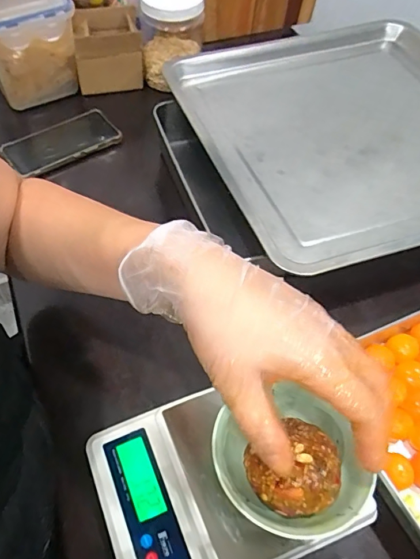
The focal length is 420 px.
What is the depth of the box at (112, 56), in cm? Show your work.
Edge pixels: (108, 6), (108, 93)
True span ≈ 13.8 cm
Span in pixels = 93 − 6 = 87 px
Distance from the camera = focal length × true span / span in pixels = 420 × 13.8 / 87 = 66.6 cm
